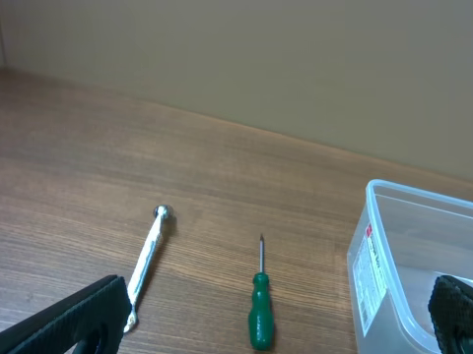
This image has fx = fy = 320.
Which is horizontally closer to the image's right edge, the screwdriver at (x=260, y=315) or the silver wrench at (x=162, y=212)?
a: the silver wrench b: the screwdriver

b: the screwdriver

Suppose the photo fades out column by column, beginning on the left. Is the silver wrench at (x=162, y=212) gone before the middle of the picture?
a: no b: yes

b: yes

